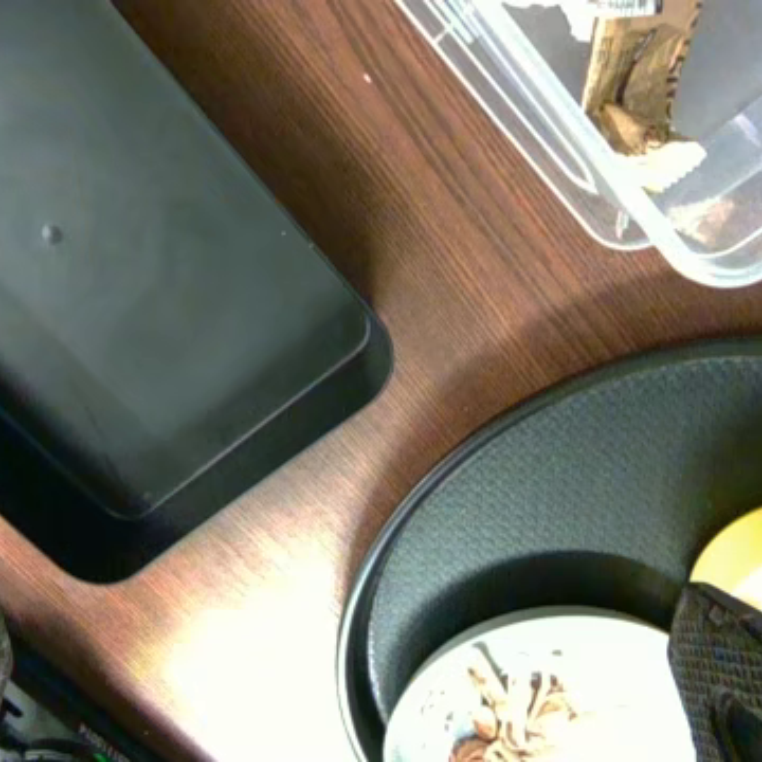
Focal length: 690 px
Checking alignment with the round tray at (555, 487): does the arm go left or right? Easy: right.
How much must you move, and which ways, to put your fingers on the crumpled napkin at (640, 96)? No need to be exact. 11 cm right, 6 cm up and 19 cm forward, relative to the hand.
I want to know how far the round tray at (555, 487) is from the camera. No need to be exact. Approximately 33 cm.
How far ahead of the fingertips is the shallow black tray at (47, 252), measured along the gripper's pointing direction? No need to be exact. The shallow black tray at (47, 252) is 22 cm ahead.
